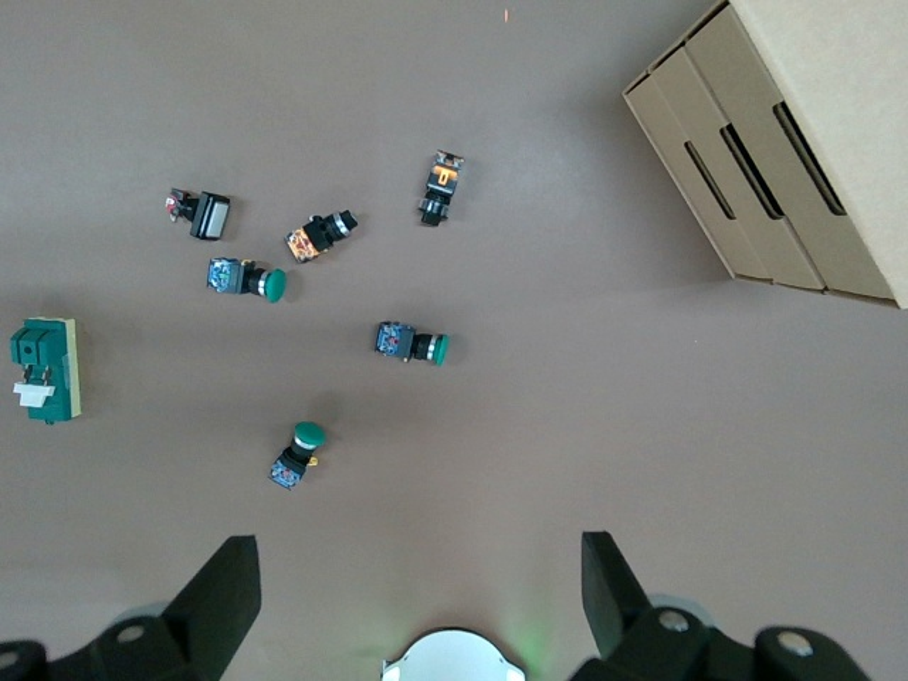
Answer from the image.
How far apart sideways are the gripper tips and the cardboard box located at (795, 144), and in what direction?
(A) 9.6 in right (B) 9.6 in left
(A)
Tool tip moves 4 in along its heading. Still short of the cardboard box located at (795, 144) afterwards?
(A) Yes (B) No
(A)
wrist camera: gripper needs up or down to point at the cardboard box located at (795, 144)?
(A) down (B) up
(B)
